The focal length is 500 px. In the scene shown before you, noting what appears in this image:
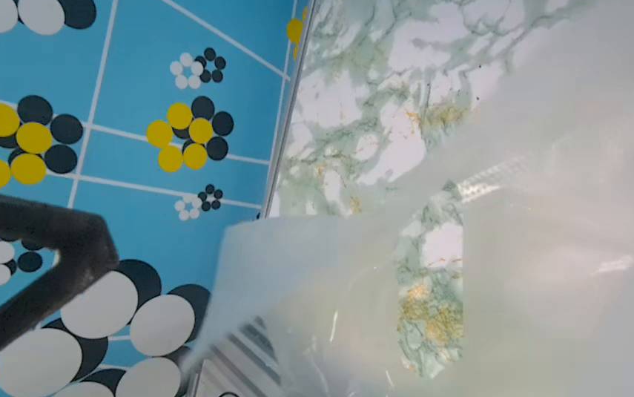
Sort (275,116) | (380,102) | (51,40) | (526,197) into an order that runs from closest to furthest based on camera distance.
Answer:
(526,197) → (380,102) → (51,40) → (275,116)

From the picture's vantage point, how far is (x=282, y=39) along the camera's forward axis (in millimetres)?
626

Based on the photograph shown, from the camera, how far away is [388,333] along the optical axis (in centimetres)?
43.0

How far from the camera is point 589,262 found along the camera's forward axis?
0.303m

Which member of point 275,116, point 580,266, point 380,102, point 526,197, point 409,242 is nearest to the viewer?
point 580,266

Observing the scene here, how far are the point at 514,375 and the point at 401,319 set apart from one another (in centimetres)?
11.3

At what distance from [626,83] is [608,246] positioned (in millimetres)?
99

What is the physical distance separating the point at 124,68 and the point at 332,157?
0.735 feet

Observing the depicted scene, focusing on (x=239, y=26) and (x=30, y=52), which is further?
(x=239, y=26)

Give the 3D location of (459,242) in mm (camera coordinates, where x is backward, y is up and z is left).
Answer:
(-384, -33, -116)

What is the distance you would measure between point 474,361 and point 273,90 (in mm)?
400

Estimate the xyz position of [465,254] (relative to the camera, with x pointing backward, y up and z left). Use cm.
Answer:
(-37.8, -4.2, -12.0)

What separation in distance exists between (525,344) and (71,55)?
1.546 ft

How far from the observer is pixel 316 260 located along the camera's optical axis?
51.1 centimetres

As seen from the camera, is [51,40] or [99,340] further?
[99,340]

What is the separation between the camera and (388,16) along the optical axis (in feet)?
1.583

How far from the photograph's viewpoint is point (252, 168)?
2.101 feet

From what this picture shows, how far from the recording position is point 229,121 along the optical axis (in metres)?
0.614

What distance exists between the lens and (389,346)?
426 mm

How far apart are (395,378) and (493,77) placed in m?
0.245

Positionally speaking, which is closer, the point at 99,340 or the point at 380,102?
the point at 380,102

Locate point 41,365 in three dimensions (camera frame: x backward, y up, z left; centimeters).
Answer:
(-56.3, -16.9, 28.8)

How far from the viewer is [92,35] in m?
0.524
